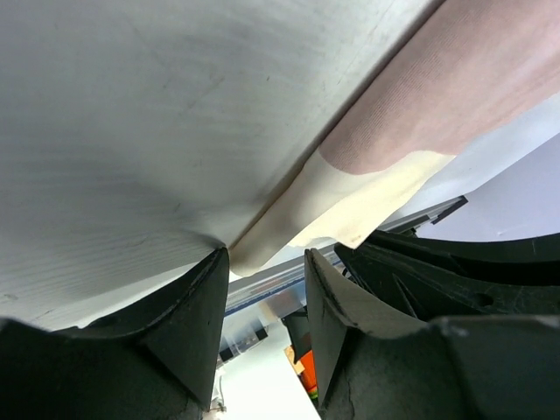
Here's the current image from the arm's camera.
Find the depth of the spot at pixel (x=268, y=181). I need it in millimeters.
112 millimeters
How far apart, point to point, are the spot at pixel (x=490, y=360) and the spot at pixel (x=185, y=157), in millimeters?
65 millimeters
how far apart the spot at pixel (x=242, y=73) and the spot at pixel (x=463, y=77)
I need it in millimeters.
61 millimeters
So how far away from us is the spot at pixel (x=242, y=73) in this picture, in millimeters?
63 millimeters
